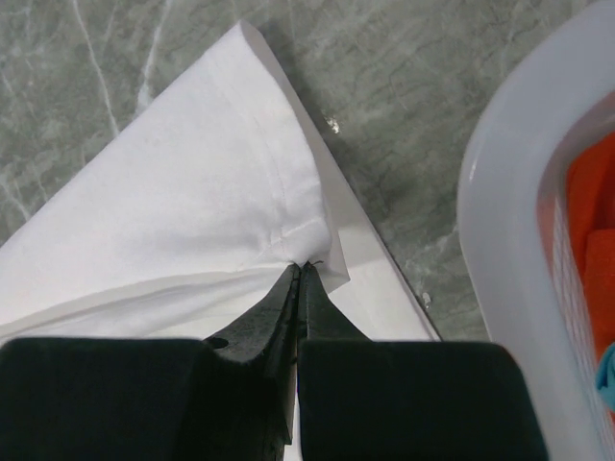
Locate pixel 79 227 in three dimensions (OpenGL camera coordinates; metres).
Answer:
(-0.142, 0.001, -0.225)

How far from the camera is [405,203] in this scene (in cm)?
18.1

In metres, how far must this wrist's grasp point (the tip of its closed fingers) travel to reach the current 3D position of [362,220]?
0.055

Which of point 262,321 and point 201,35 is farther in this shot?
point 201,35

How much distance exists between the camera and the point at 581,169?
0.462ft

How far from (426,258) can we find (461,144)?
57 millimetres

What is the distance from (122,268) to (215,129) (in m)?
0.108

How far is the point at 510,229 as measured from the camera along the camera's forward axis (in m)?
0.073

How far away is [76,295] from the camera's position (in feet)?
0.813

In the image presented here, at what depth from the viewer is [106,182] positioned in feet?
0.692

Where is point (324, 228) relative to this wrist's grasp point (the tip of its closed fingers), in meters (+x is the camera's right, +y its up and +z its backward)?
(0.009, 0.019, -0.016)

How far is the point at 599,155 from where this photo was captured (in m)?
0.138

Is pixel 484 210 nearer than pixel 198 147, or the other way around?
pixel 484 210

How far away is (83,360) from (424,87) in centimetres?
16.4

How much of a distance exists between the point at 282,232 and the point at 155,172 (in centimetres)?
8.0

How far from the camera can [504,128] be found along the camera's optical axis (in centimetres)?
6.7

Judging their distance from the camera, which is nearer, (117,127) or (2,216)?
(117,127)

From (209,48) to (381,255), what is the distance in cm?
13.0

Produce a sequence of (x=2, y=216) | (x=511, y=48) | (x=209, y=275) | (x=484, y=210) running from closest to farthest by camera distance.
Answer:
(x=484, y=210) < (x=511, y=48) < (x=209, y=275) < (x=2, y=216)

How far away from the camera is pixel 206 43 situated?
7.43 inches

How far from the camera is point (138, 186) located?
206 millimetres

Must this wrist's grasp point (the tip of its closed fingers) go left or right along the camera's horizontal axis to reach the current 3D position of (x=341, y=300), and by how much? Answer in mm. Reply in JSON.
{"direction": "right", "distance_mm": 20}

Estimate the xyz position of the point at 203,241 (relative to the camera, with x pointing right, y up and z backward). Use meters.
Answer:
(-0.060, -0.007, -0.203)

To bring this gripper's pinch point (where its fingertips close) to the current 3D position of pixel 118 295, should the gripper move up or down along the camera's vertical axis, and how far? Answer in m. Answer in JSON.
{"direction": "down", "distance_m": 0.023}

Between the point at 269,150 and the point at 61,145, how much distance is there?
0.152 meters

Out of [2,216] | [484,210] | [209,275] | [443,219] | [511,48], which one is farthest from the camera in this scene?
[2,216]

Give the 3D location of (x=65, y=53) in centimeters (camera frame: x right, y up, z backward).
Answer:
(-14.5, 10.2, -21.7)
